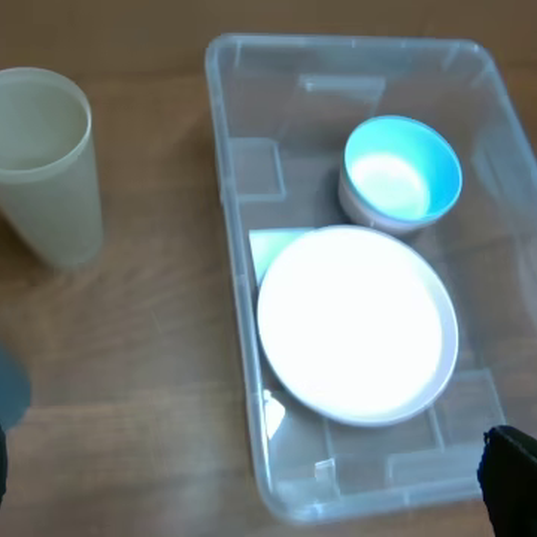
[request] Is the breadth of the white round plate at [355, 308] smaller than 10 centimeters?
[reply] no
